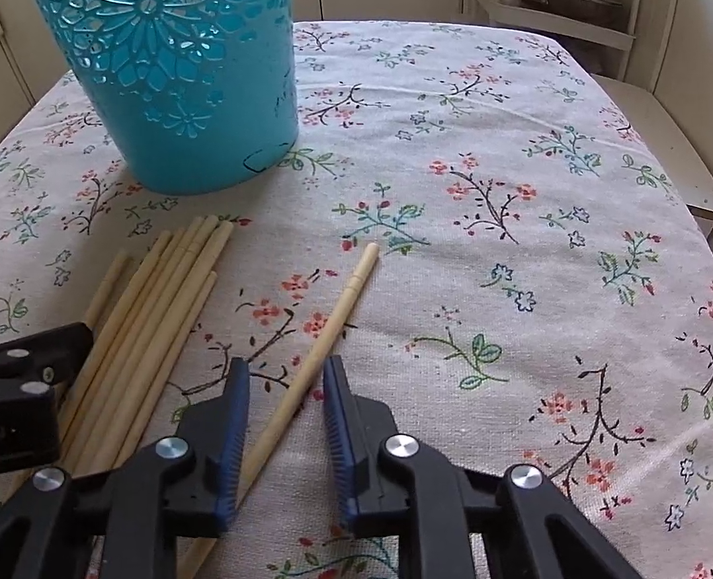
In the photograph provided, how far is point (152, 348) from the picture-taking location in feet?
0.438

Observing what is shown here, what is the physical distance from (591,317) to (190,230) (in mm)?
173

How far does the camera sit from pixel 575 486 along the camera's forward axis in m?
0.105

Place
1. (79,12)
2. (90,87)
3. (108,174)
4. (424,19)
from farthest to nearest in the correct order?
(424,19) → (108,174) → (90,87) → (79,12)

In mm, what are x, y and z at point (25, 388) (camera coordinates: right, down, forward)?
(-81, 26, 74)

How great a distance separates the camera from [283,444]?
4.67 inches

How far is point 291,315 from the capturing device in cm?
14.7

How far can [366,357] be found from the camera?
13.7 cm

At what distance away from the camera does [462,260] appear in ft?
0.526

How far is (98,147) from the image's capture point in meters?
0.217

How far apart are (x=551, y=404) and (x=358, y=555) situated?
0.255 feet

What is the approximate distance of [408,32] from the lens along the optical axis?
0.980ft

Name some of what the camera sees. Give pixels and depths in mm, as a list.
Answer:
- floral tablecloth (520, 238): 166 mm

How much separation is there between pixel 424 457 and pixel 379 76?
0.247 metres

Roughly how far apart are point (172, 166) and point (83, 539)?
161 mm

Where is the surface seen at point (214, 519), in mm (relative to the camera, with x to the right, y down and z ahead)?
(-25, 45, 65)

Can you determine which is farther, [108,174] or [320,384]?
[108,174]

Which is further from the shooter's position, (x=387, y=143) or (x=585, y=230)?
(x=387, y=143)
